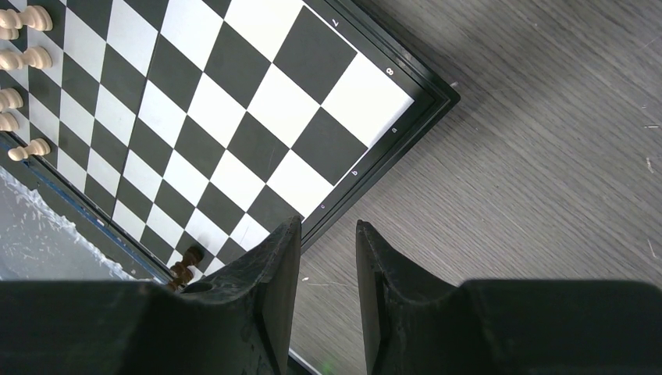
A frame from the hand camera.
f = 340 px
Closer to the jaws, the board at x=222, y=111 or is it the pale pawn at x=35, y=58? board
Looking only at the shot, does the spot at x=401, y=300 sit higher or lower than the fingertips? lower
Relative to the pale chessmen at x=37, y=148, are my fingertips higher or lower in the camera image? lower
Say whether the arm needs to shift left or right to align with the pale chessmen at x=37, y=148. left
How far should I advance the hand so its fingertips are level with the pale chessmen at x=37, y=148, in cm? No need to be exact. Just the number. 14
